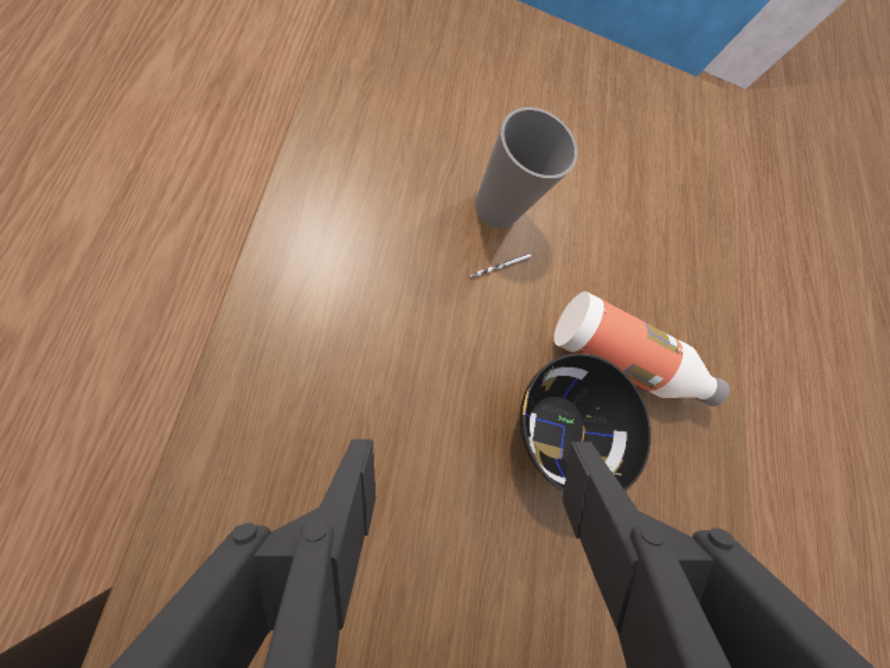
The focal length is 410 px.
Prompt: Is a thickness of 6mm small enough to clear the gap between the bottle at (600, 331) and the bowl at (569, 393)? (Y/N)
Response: Y

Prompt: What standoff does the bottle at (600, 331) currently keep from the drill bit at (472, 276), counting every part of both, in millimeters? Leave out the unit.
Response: 65

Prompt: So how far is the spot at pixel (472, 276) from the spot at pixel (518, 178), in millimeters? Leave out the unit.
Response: 105

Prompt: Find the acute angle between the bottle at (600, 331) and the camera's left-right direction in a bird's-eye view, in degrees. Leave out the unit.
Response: 23

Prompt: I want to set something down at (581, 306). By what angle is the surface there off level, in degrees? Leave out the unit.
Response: 89

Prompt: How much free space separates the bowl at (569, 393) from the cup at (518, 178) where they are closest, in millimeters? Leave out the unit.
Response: 151

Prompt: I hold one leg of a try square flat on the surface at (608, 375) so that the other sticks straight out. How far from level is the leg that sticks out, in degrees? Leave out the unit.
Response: 18

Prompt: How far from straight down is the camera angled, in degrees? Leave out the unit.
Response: 22

